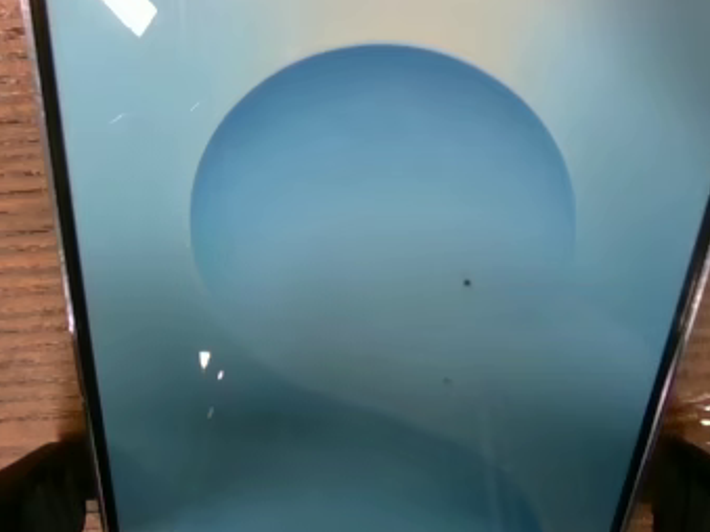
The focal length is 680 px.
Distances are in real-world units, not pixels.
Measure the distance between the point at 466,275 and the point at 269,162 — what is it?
2.6cm

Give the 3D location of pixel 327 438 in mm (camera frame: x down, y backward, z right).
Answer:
(22, -88, -3)

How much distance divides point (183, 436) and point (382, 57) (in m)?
0.055

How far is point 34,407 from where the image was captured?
0.098 metres

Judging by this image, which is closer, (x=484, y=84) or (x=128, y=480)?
(x=484, y=84)

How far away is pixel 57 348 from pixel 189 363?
2.1 cm

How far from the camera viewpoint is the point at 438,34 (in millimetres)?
67

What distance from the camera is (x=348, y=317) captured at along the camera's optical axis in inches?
3.18

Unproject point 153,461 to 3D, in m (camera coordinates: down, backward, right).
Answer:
(0.026, -0.092, -0.027)

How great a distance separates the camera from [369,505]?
9.3 cm

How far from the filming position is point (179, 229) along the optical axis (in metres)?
0.078

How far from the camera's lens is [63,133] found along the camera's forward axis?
76 millimetres

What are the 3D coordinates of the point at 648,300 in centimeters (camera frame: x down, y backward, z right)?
(0.4, -8.1, 3.5)

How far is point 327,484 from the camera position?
9.1cm

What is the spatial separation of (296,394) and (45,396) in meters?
0.038

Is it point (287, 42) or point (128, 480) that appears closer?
point (287, 42)

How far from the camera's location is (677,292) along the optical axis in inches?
3.21

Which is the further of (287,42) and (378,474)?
(378,474)

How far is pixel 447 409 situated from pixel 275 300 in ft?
0.085

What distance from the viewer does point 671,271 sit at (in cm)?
8.0

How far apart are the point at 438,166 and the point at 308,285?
20 mm
